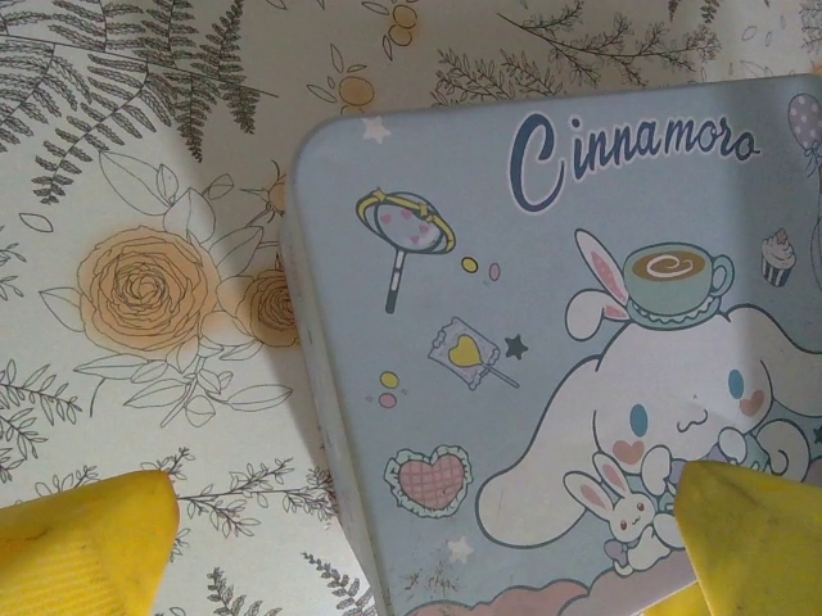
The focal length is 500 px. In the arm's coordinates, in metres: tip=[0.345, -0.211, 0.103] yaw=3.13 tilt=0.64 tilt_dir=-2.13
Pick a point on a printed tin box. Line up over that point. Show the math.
Printed tin box: pixel (558, 295)
Spot straight below the gripper: (406, 478)
Offset right in the picture ~ 0.038 m
Offset up in the picture ~ 0.038 m
Picture right, in the arm's axes = (cos(yaw), sin(yaw)) = (cos(3.13), sin(3.13)) = (-1.000, 0.012)
Picture up, in the arm's axes = (-sin(yaw), cos(yaw)) = (-0.012, -1.000)
Move = offset right * picture right + offset up * picture up = 0.038 * (-1.000, 0.012) + 0.038 * (-0.012, -1.000) = (-0.038, -0.038) m
Target = tip + move = (0.345, -0.211) + (-0.038, -0.038) = (0.307, -0.249) m
Distance to move = sqrt((-0.038)**2 + (-0.038)**2) = 0.054 m
Lined up before the move (within 0.02 m)? 0.054 >= 0.02, so no
